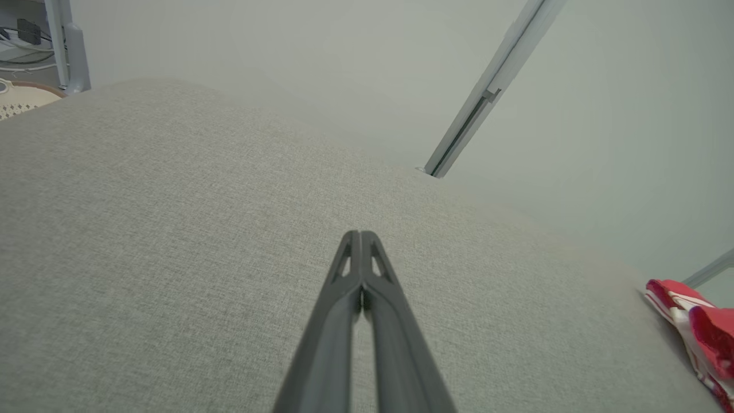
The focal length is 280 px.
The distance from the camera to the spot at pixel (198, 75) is 711 mm.
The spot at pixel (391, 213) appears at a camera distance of 329 mm.
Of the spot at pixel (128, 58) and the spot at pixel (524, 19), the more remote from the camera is the spot at pixel (128, 58).
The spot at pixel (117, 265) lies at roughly 172 mm from the camera.
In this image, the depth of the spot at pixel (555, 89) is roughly 659 mm.
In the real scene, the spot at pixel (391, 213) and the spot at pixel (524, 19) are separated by 591 mm, point to point.
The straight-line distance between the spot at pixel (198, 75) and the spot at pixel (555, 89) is 895 mm.
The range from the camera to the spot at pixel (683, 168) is 735 mm.
